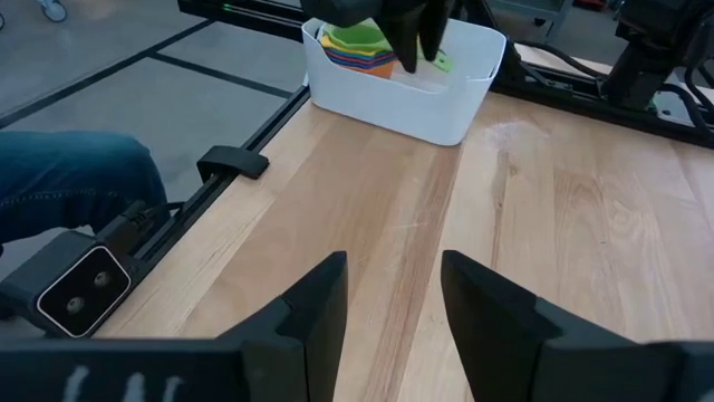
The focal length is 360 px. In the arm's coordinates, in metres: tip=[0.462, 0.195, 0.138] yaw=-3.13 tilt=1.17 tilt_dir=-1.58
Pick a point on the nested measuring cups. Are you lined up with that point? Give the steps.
Nested measuring cups: at (359, 50)
Spot straight below the gripper: below the picture
Error right in the picture ≈ -0.007 m
Error up in the picture ≈ 0.304 m
Picture right, in the arm's axes = (cos(yaw), sin(yaw)) = (cos(-3.13), sin(-3.13)) = (-1.000, -0.012)
Picture up, in the arm's axes = (-sin(yaw), cos(yaw)) = (0.012, -1.000)
Move = error right * picture right + error up * picture up = -0.007 * (-1.000, -0.012) + 0.304 * (0.012, -1.000) = (0.011, -0.304) m
New position = tip + move = (0.462, 0.195) + (0.011, -0.304) = (0.473, -0.109) m
Distance to move = sqrt(0.011^2 + (-0.304)^2) = 0.304 m
Lined up (within 0.02 m)? 0.304 >= 0.02, so no
